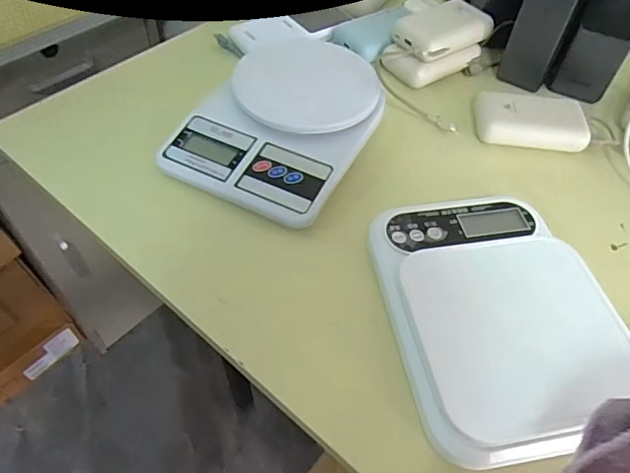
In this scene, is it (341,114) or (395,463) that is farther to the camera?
(341,114)

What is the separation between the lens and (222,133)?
0.443m

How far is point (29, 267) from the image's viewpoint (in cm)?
93.0

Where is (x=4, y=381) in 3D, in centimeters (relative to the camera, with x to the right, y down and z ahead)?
(-66.1, 30.8, 103.3)

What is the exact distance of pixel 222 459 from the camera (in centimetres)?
97.9

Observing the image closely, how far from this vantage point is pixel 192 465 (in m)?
0.975

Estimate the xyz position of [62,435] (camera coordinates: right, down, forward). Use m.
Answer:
(-0.527, 0.415, 1.014)

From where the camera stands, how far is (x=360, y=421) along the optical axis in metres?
0.316

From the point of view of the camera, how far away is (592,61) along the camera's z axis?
51.0 centimetres

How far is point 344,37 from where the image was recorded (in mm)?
564

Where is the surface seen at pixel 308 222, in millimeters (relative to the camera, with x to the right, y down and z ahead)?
(-5, -12, 394)

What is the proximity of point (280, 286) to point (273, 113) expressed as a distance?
0.573 ft

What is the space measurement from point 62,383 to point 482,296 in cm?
103.6

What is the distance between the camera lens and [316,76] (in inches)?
18.81

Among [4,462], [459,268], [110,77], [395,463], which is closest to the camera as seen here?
[395,463]

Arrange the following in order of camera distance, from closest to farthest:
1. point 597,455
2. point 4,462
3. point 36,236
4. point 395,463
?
point 597,455 → point 395,463 → point 36,236 → point 4,462

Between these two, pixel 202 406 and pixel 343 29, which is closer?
pixel 343 29

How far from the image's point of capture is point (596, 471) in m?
0.229

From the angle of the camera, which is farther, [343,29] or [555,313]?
[343,29]

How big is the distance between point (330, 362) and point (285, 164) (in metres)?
0.174

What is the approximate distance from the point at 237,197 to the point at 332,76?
0.544 ft

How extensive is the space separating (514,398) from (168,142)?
34.4cm

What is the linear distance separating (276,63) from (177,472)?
0.841 meters
